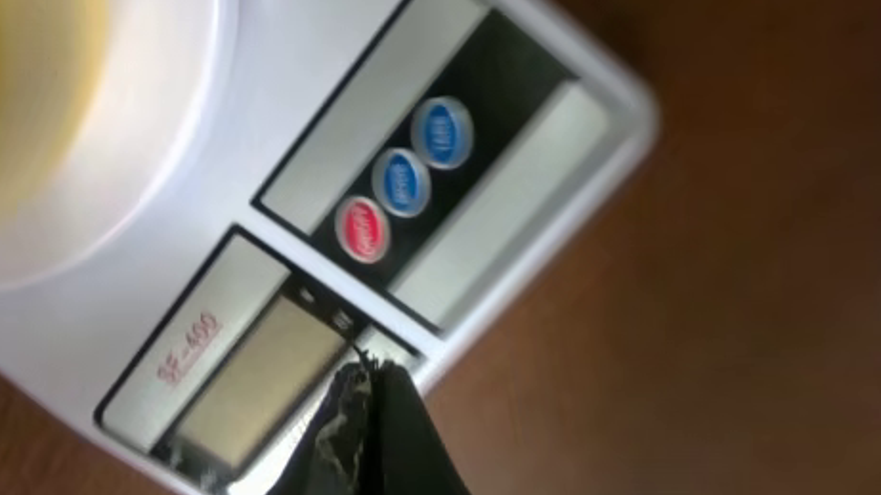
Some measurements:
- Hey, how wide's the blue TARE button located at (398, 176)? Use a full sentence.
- Measured across, the blue TARE button located at (398, 176) comes to 12 millimeters.
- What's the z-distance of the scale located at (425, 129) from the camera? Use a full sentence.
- In this image, the depth of the scale located at (425, 129) is roughly 136 millimeters.
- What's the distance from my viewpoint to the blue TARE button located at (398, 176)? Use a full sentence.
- The distance between the lens and the blue TARE button located at (398, 176) is 139 millimeters.
